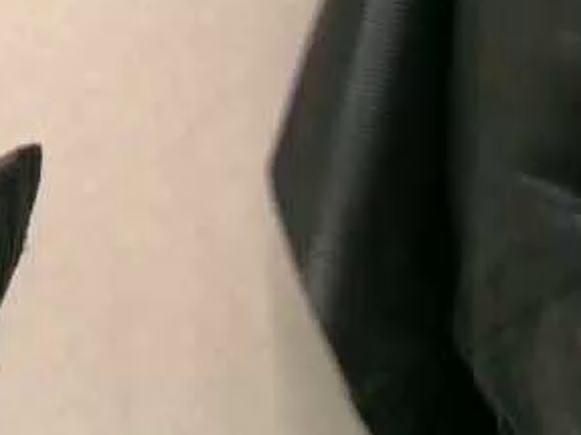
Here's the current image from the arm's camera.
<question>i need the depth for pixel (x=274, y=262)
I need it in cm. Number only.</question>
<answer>21.7</answer>
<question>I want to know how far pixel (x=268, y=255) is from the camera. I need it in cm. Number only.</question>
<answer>21.6</answer>
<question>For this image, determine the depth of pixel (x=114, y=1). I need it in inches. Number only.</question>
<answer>7.4</answer>
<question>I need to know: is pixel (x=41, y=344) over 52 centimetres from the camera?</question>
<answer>no</answer>
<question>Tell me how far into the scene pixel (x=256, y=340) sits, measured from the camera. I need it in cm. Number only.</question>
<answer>22.4</answer>
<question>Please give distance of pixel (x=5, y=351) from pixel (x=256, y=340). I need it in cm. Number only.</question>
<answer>8.4</answer>
